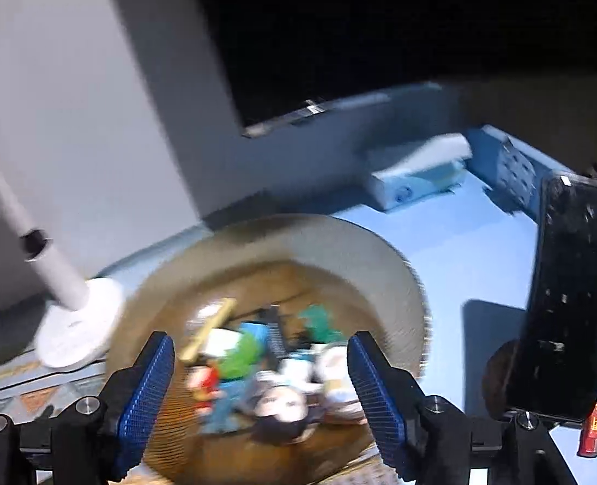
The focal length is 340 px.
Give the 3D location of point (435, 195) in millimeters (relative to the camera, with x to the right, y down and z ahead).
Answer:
(192, -66, 440)

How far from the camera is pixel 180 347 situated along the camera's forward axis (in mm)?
312

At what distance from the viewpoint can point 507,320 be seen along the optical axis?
0.891 feet

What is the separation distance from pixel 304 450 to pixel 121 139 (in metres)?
0.390

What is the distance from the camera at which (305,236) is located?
34.7 centimetres

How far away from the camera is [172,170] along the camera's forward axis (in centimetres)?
40.5

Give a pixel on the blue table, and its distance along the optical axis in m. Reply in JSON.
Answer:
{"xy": [499, 258], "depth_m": 0.331}

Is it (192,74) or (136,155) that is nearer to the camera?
(192,74)

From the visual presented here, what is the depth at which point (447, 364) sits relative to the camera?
10.12 inches

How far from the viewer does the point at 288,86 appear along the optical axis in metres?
0.289

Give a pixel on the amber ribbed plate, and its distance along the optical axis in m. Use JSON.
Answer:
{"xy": [369, 258], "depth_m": 0.306}

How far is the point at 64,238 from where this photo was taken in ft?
1.318

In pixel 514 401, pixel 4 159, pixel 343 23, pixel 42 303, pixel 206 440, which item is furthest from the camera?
pixel 42 303

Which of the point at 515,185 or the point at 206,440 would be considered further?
the point at 515,185

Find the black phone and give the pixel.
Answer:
(572, 295)

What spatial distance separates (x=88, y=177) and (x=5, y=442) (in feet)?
1.331

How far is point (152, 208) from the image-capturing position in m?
0.426

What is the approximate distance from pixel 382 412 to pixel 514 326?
26.1 cm

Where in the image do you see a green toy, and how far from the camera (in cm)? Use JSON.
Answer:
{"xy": [240, 352], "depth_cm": 26.5}

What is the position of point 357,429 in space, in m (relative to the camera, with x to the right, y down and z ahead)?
(0.049, 0.140, 0.225)

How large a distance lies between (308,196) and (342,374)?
315mm
